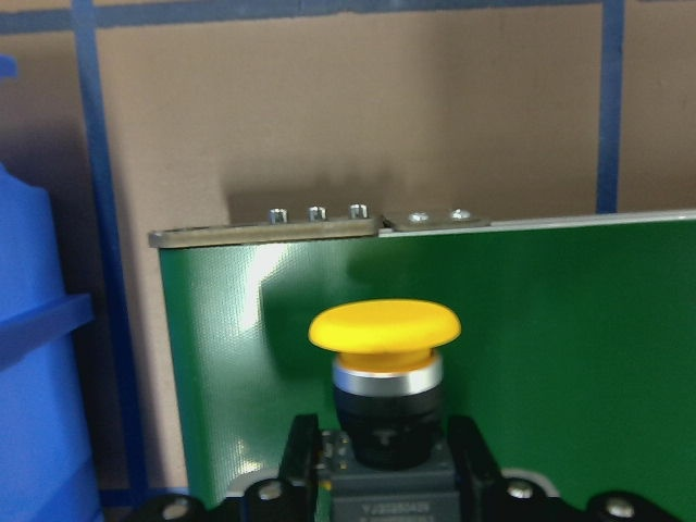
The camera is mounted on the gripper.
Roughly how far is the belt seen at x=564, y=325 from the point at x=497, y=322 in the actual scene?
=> 2.4 cm
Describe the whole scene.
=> A dark gripper with a round yellow tip and a silver ring sits at the bottom of the view, in front of a shiny green surface that looks like a conveyor belt. Metal plates with bolts or screws run along the surface's upper edge. Behind it is brown, cardboard-like sheeting with strips of blue tape, and a bright blue object is partly visible on the left.
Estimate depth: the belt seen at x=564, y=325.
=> 18.1 cm
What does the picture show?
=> It shows a gripper with a round yellow tip in front of a glossy green surface, with brown sheeting and blue tape behind and a blue object at the left edge.
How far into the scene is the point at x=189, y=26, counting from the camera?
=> 22.9 cm
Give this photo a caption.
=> A yellow-tipped gripper over a green surface beside brown, blue-taped sheeting.
